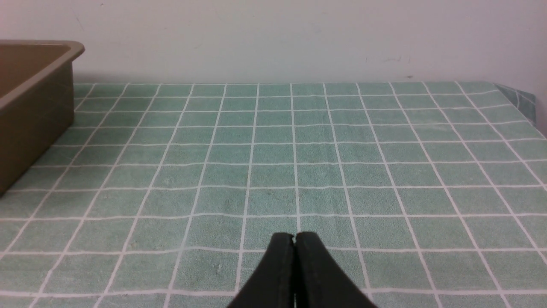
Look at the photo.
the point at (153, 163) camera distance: 43.1 centimetres
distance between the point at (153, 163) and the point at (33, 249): 14.2 centimetres
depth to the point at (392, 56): 59.3 centimetres
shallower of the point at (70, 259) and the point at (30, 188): The point at (70, 259)
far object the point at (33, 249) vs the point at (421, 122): The point at (421, 122)
